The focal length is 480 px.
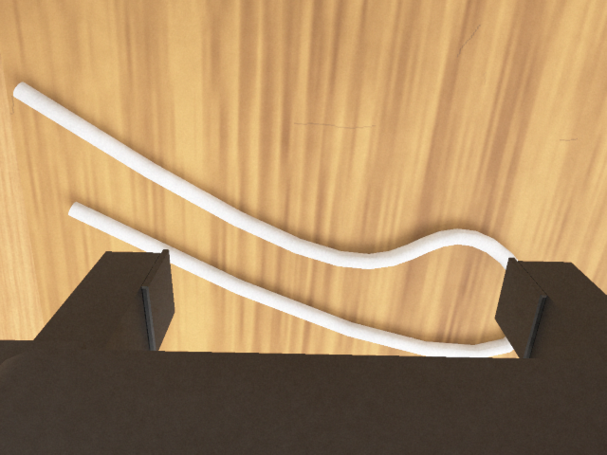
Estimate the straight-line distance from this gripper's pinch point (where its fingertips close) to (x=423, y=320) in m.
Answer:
0.089

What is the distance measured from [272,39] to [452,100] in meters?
0.062

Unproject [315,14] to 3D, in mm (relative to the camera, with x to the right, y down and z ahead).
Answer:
(4, -66, 148)

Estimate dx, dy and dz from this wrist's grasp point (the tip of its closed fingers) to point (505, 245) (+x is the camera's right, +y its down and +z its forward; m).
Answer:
(0.067, -0.007, 0.063)

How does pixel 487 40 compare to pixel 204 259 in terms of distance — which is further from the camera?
pixel 204 259

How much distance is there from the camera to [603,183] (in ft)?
0.548

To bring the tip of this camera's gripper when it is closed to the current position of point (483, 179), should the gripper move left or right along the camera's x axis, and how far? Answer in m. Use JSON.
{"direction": "right", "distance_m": 0.055}

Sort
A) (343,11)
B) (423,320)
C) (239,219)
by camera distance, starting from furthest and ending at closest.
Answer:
(423,320) → (239,219) → (343,11)

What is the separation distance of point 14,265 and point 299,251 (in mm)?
112

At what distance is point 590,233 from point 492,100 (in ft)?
0.210

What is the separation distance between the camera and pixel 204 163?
16.7 cm

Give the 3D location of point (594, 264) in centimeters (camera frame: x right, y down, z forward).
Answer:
(10.9, 1.4, 17.9)

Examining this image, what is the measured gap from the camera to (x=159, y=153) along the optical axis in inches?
6.53

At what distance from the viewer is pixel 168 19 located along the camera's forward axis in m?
0.149

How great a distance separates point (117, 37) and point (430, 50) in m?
0.099

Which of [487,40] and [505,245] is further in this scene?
[505,245]

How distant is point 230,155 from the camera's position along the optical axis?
0.166 m

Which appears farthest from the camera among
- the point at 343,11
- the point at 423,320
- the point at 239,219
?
the point at 423,320

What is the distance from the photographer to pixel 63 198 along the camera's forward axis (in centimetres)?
17.3

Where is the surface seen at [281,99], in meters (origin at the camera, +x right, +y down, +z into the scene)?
(-0.007, -0.043, 0.158)

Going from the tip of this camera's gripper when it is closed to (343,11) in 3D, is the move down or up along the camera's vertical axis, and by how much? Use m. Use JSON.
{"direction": "up", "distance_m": 0.080}

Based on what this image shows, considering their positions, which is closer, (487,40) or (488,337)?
(487,40)

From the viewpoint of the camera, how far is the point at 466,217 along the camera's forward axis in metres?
0.173

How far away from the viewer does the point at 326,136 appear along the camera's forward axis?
0.163 metres

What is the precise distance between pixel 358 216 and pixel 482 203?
44mm

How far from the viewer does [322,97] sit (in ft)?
0.517

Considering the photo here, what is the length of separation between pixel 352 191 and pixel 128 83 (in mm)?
83
